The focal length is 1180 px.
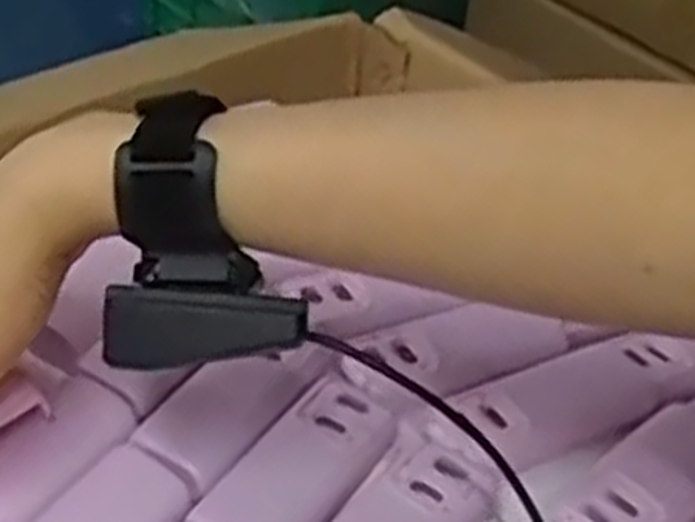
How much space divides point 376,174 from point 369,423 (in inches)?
6.44

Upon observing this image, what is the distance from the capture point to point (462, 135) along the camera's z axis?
13.94 inches

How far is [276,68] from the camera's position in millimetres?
699

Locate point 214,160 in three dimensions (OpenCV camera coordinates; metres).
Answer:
(-0.043, -0.033, 0.381)

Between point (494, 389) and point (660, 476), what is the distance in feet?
0.25

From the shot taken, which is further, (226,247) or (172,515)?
(172,515)

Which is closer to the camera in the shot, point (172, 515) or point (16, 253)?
point (16, 253)

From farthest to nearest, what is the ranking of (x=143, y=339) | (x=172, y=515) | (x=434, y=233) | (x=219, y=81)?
(x=219, y=81) → (x=172, y=515) → (x=143, y=339) → (x=434, y=233)

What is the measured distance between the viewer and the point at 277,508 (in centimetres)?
44.9

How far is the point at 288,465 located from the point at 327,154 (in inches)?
5.88

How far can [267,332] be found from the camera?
0.41 m

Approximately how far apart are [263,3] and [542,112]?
141.3cm

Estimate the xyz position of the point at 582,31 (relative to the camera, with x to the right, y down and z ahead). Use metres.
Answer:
(0.293, -0.288, 1.550)

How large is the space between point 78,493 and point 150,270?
104mm

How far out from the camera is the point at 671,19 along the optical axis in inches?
62.75

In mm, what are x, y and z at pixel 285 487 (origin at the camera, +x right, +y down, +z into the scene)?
(-24, 88, 456)

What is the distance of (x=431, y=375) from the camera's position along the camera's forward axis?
0.53m

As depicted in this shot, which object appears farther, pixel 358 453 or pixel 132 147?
pixel 358 453

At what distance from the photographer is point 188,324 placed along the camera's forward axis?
40.5cm

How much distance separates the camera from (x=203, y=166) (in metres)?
0.38

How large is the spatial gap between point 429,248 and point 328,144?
0.04 metres

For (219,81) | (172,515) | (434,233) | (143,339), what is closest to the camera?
(434,233)

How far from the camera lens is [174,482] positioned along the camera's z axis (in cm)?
45.7
